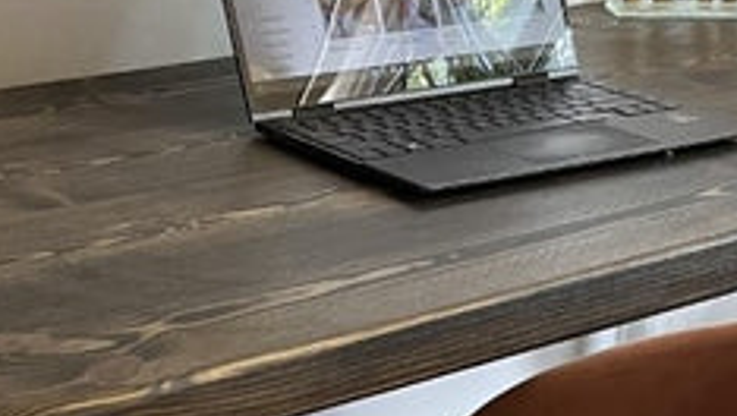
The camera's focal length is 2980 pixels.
Query: Depth-wise, which is further back, the spot at (489, 294) or the spot at (404, 77)? Use a full sentence.
Result: When the spot at (489, 294) and the spot at (404, 77) are compared by camera distance, the farther is the spot at (404, 77).
Query: Camera distance of the laptop keyboard? No need to be exact. Use a full sentence.
Result: Relative to the camera, the laptop keyboard sits at a depth of 7 feet.
Query: So how far away from us is the laptop in this picture? No need to be exact. Use a full sentence.
Result: The camera is separated from the laptop by 7 feet.
